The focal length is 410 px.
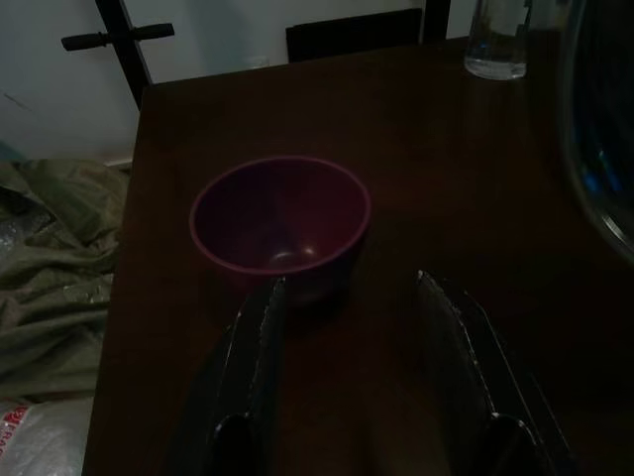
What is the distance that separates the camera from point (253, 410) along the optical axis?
2.65 inches

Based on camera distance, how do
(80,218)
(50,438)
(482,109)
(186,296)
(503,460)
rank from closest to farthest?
(503,460)
(186,296)
(482,109)
(50,438)
(80,218)

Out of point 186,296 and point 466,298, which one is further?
point 186,296

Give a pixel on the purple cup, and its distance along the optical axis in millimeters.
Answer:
(281, 225), 269 millimeters

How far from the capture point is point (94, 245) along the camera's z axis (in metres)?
0.78

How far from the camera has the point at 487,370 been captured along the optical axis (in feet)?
0.24

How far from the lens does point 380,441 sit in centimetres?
18.7

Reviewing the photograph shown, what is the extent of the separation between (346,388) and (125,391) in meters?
0.12

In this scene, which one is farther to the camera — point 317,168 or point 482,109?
point 482,109

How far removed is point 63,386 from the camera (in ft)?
2.17

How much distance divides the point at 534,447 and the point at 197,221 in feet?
0.64

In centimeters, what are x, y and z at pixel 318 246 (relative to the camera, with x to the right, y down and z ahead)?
(-0.1, 0.5, 26.6)

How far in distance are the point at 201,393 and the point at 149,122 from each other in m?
0.43

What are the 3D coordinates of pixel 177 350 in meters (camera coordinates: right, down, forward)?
(-0.082, 0.065, 0.233)

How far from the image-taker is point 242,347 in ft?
0.25

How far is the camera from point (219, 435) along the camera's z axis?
2.48 inches

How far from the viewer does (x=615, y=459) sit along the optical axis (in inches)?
6.77

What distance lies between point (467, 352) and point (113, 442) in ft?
0.64
